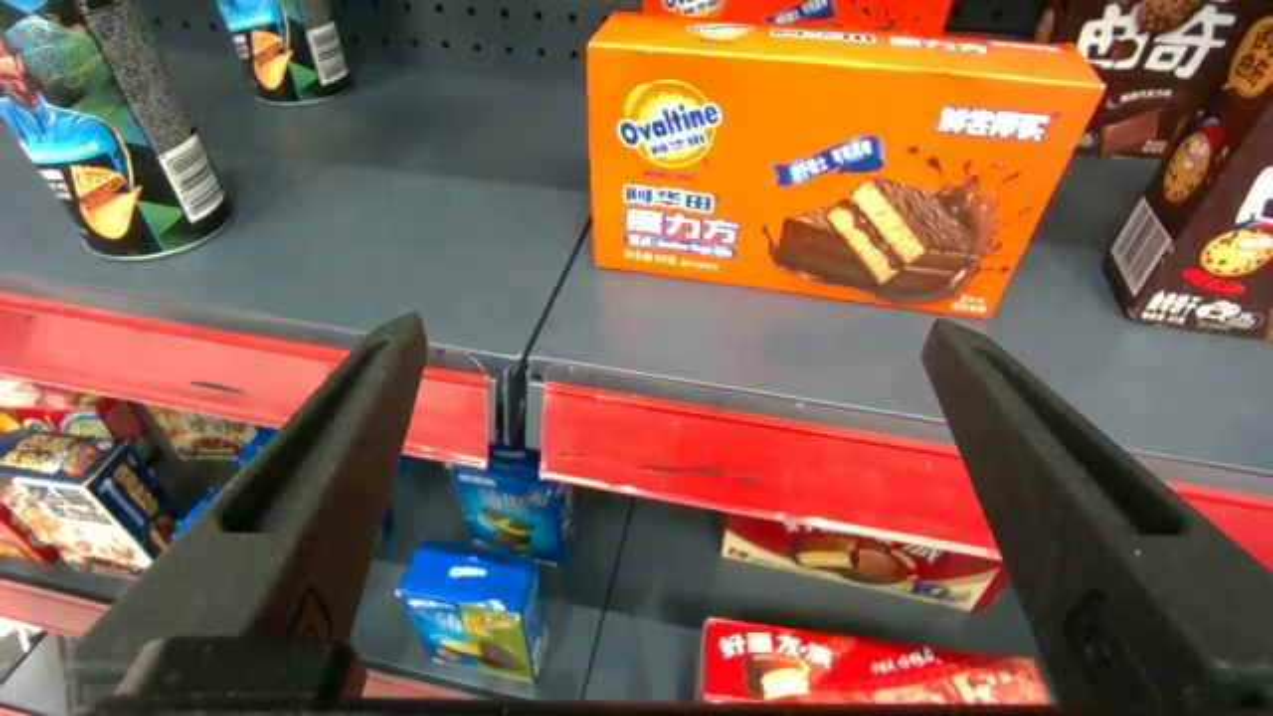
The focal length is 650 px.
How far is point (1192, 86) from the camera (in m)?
0.347
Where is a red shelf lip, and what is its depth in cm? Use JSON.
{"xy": [730, 460], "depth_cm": 24.0}
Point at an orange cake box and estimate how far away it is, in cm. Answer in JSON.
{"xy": [828, 162], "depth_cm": 23.2}
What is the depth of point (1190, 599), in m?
0.067
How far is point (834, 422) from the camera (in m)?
0.235
